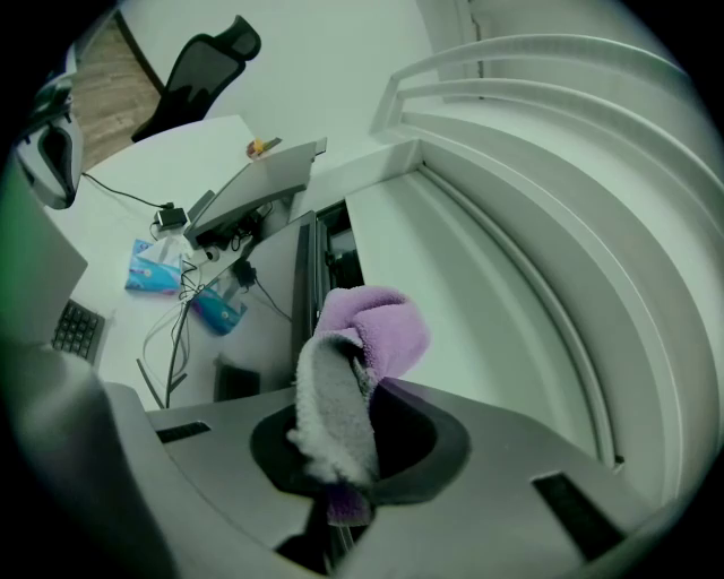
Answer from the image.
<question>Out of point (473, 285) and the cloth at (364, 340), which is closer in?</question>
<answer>cloth at (364, 340)</answer>
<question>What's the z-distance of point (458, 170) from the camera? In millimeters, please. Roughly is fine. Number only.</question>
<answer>743</answer>
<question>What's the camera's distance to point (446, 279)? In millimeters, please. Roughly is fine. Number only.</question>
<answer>617</answer>
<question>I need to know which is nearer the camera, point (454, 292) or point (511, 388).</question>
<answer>point (511, 388)</answer>
